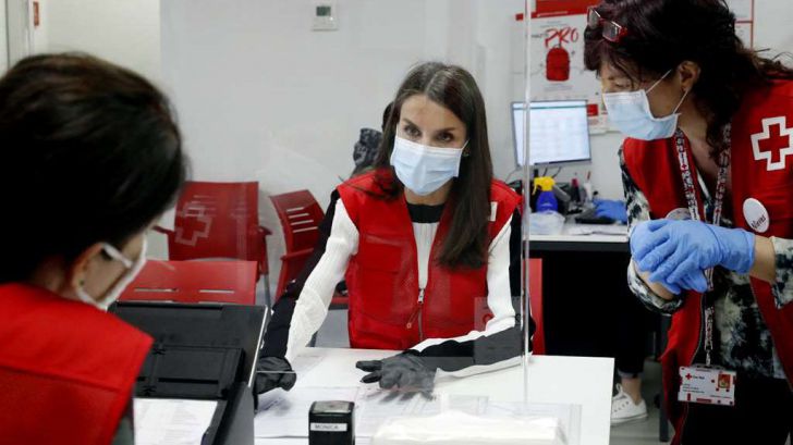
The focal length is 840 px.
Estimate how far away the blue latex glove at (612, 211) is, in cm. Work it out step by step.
Opposite edges: (594, 211), (626, 211)
True span: about 13.8 cm
Span in pixels = 626 - 594 = 32 px
Distance from the camera = focal length * true span / span in pixels = 840 * 13.8 / 32 = 362.2 cm
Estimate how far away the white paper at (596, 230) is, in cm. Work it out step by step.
Opposite edges: (566, 229), (627, 229)
True span: about 24.6 cm
Span in pixels = 627 - 566 = 61 px
Distance from the camera = focal length * true span / span in pixels = 840 * 24.6 / 61 = 338.8 cm
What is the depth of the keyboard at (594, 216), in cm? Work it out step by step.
Opposite edges: (574, 219), (615, 219)
True span: about 17.3 cm
Span in pixels = 615 - 574 = 41 px
Distance from the camera = focal length * true span / span in pixels = 840 * 17.3 / 41 = 354.4 cm
